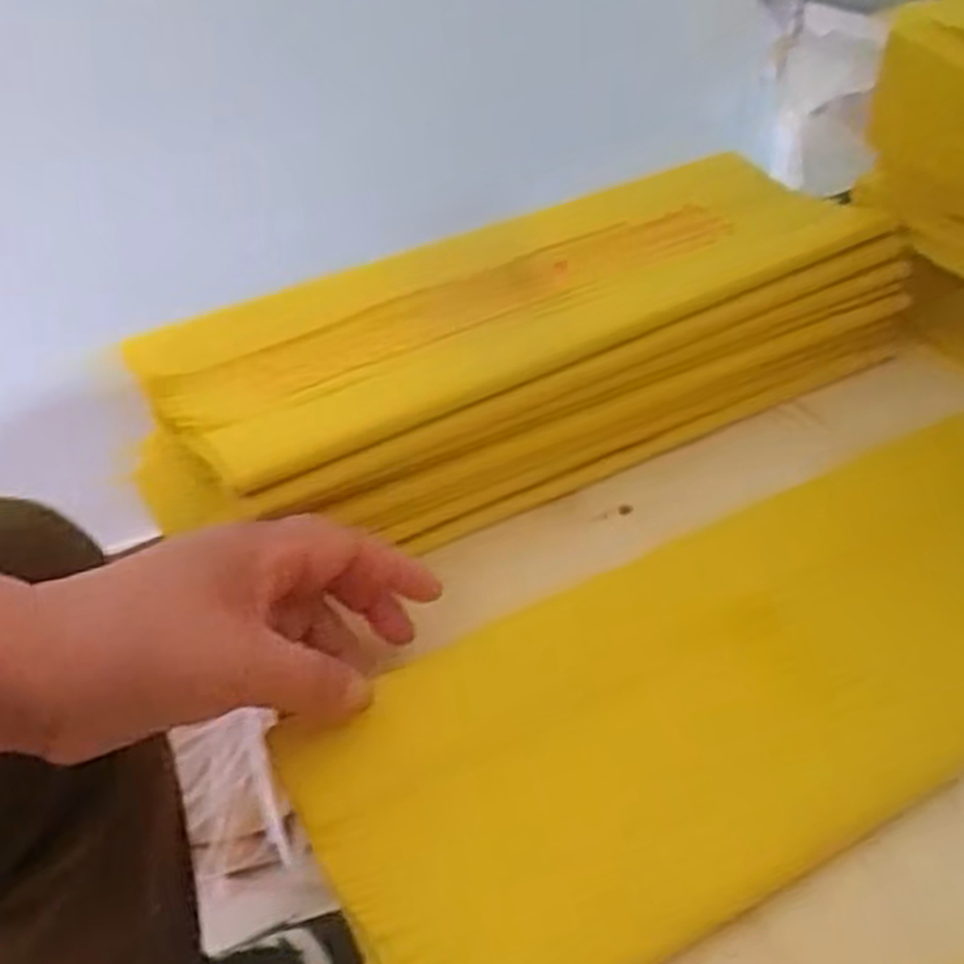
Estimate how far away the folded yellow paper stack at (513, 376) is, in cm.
50.1
